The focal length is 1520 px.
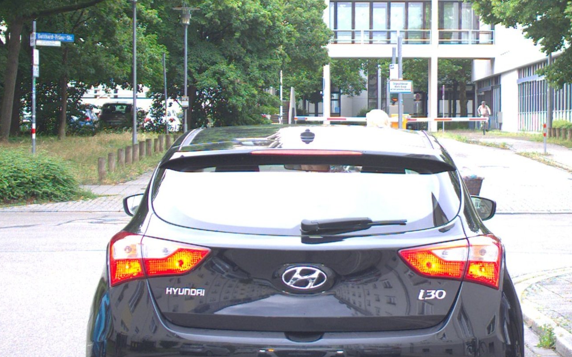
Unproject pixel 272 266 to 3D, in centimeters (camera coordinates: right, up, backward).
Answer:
(-5, -33, -568)

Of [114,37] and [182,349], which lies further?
[114,37]

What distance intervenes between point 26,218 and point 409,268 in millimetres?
17436

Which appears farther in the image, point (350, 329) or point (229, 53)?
point (229, 53)

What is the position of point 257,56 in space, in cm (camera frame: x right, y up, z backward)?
(-113, 474, -5932)

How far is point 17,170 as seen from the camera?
25889 mm

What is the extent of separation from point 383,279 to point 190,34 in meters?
52.7

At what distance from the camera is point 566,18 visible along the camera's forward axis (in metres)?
50.8

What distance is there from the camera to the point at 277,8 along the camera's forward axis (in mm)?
59014

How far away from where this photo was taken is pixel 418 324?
565 centimetres

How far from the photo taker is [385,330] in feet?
18.8

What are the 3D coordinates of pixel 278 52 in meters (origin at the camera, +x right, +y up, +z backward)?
(-0.30, 4.96, -59.91)

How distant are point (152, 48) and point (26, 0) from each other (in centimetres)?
1483

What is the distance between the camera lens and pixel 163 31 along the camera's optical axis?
5746 cm

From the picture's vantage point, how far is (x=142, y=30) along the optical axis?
5222 centimetres

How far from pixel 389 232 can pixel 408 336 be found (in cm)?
70

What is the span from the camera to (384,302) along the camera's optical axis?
563 centimetres

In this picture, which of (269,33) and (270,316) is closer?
(270,316)

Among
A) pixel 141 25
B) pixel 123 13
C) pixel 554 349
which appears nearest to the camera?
pixel 554 349

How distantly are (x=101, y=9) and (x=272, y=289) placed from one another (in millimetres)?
42227

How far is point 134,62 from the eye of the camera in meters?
54.1

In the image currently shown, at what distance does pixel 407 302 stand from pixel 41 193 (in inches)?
835

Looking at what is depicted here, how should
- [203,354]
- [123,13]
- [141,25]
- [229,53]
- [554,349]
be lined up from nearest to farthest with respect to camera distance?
[203,354] → [554,349] → [123,13] → [141,25] → [229,53]
